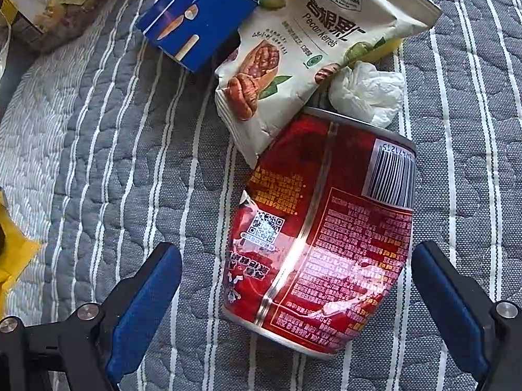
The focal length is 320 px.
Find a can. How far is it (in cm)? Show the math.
Pixel: (320, 235)
Opposite edges: (241, 200), (404, 265)
Size in pixels = sqrt((404 - 241)^2 + (265 - 200)^2) = 175 px
Physical size ≈ 6.5 cm
Distance from the camera = focal length * physical size / size in pixels = 320 * 6.5 / 175 = 11.9 cm
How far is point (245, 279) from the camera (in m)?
0.101
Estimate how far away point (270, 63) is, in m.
0.135
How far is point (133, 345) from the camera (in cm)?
6.8
